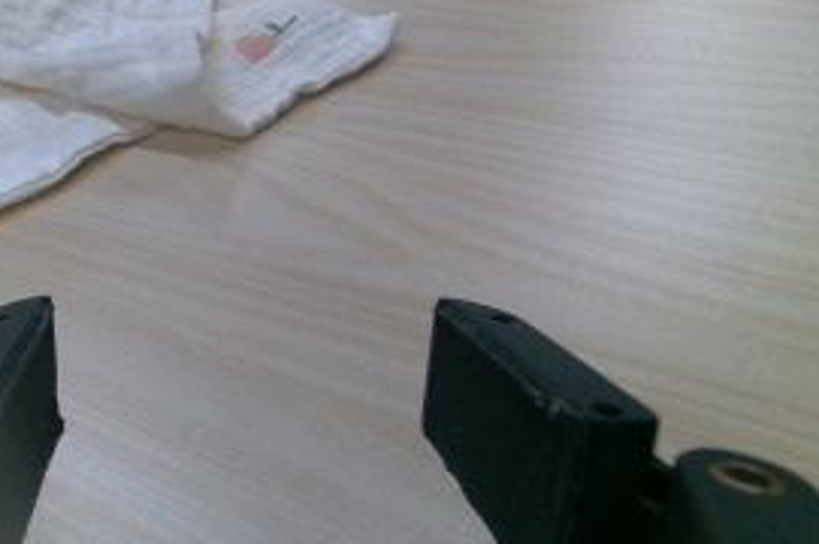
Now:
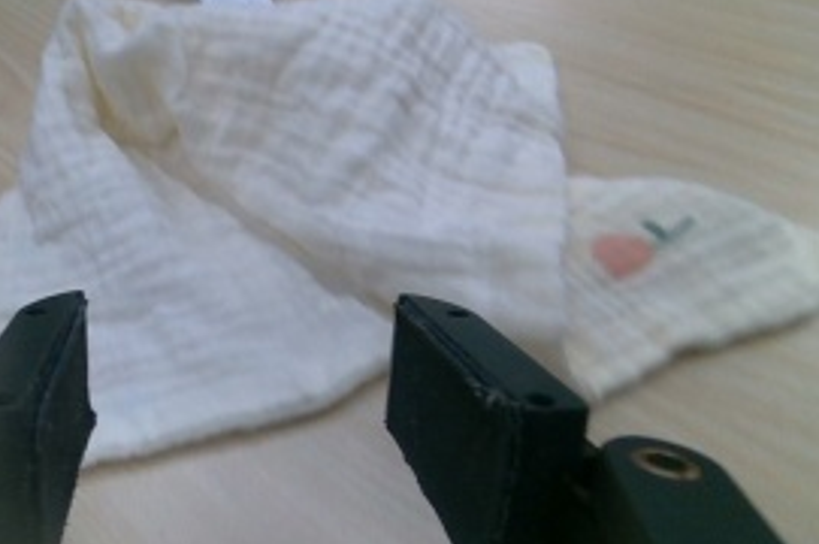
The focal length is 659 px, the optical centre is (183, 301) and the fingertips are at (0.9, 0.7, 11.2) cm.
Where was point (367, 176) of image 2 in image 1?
[65, 21]
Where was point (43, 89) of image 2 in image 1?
out of view
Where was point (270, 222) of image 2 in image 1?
[2, 77]
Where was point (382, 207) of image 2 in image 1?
[78, 37]
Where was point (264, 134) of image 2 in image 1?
out of view
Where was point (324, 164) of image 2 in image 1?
[32, 19]
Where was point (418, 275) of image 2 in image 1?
[109, 70]
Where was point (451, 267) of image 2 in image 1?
[130, 59]
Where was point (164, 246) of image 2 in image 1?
out of view
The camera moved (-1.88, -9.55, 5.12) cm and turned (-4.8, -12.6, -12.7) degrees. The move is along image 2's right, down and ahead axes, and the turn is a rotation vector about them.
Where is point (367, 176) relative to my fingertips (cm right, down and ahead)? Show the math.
In image 1: (65, 21)
Lens distortion: small
Corrected for the turn = (65, 21) rotated by (4.8, 12.6, 12.7) degrees = (281, -49)
Parallax in y = -49 − 176 = -225 px
Pixels from centre = -49 − 301 = -350 px
Depth = (focal length × move down − pixels from centre × move ahead) ÷ parallax = (659 × (-9.55) − (-350) × 5.12) ÷ (-225) = (-6293.45 − (-1792)) ÷ (-225) = -4501.45 ÷ (-225) = 20.0 cm
Right of the camera = (x − centre x) × depth ÷ focal length = (367 − 183) × 20.0 ÷ 659 = 5.6 cm
Down from the camera = (y − centre y) × depth ÷ focal length = (176 − 301) × 20.0 ÷ 659 = -3.8 cm
From the fingertips = (right, down, depth) − fingertips = (5.6, -3.8, 20.0) − (0.9, 0.7, 11.2) = (4.7, -4.5, 8.8) cm
Is that point where the fingertips would close? no
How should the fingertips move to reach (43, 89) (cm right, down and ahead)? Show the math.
In image 1: out of view, so can't triangulate
Depth ≈ 22.3 cm
Right of the camera = (x − centre x) × depth ÷ focal length = (43 − 183) × 22.3 ÷ 659 = -4.7 cm
Down from the camera = (y − centre y) × depth ÷ focal length = (89 − 301) × 22.3 ÷ 659 = -7.2 cm
From the fingertips = (right, down, depth) − fingertips = (-4.7, -7.2, 22.3) − (0.9, 0.7, 11.2) = (-5.6, -7.9, 11.1) cm
Is that point where the fingertips would close? no
